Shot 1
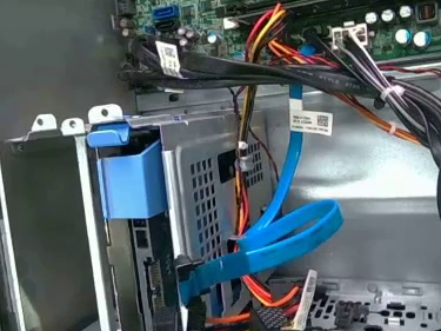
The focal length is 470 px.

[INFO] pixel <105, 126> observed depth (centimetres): 19.3
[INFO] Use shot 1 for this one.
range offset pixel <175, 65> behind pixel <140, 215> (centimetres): 5.8
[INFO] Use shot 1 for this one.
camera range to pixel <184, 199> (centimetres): 20.4
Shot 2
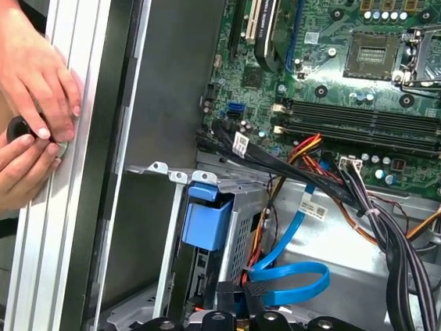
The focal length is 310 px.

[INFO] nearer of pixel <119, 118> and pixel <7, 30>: pixel <119, 118>
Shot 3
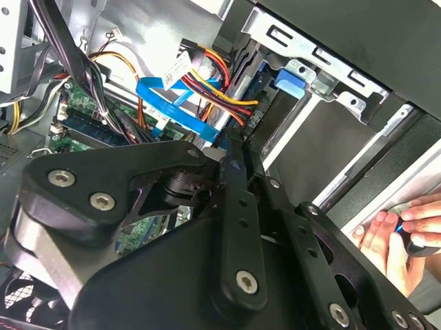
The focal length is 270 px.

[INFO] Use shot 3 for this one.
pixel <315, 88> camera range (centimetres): 15.4
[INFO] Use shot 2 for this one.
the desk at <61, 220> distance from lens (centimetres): 44.7
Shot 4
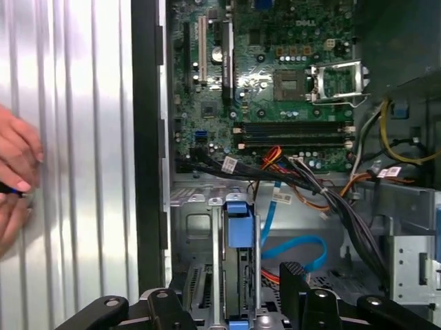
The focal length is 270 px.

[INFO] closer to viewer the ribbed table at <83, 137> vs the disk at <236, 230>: disk
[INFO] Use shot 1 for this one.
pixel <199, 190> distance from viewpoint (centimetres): 22.0
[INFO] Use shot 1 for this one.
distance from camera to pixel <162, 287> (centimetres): 20.0
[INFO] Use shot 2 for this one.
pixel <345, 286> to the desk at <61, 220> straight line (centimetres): 38.6
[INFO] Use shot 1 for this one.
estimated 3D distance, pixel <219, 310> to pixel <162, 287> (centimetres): 4.8
